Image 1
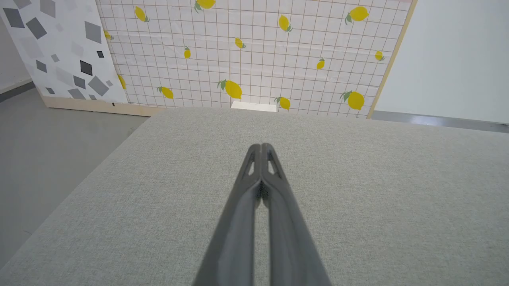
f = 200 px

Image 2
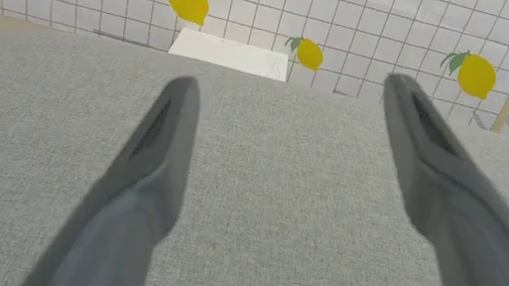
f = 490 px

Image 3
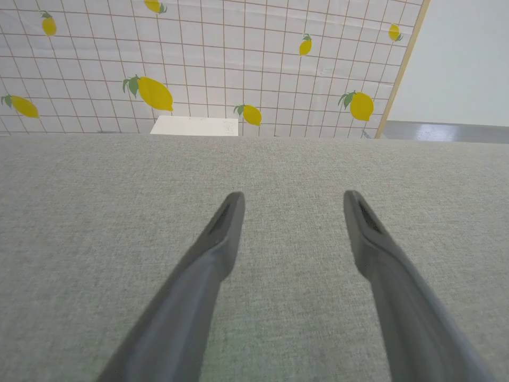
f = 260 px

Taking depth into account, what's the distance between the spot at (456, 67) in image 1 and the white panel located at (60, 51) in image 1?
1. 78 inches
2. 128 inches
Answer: 1
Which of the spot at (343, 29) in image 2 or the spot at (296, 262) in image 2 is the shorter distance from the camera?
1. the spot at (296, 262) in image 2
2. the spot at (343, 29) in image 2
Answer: 1
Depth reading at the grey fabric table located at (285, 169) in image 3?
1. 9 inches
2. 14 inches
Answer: 1
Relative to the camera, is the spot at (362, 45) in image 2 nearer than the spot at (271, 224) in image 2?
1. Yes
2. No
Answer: 2
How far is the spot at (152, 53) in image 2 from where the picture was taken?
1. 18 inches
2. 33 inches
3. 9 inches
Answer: 1
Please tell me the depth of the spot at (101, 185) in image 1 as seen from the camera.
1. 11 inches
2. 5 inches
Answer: 1
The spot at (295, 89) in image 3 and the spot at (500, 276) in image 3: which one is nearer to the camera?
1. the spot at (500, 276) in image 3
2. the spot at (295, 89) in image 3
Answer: 1
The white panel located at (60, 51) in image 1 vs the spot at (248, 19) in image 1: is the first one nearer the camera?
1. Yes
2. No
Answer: 2
